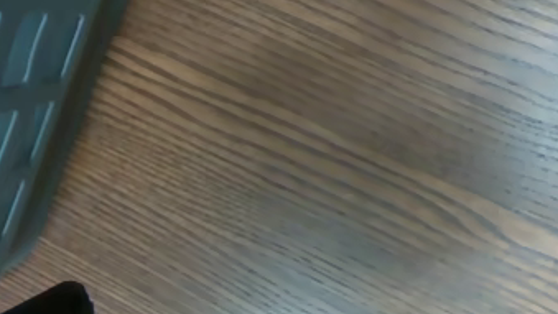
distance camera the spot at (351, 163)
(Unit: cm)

~24.4 centimetres.

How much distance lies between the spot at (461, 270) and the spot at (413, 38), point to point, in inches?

~4.2 inches.

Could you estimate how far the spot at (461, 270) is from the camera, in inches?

~9.4 inches.

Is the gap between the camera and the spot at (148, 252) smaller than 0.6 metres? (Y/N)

Y.

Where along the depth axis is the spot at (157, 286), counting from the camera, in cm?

~28.4 centimetres.

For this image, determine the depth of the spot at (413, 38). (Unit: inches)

~8.9 inches.

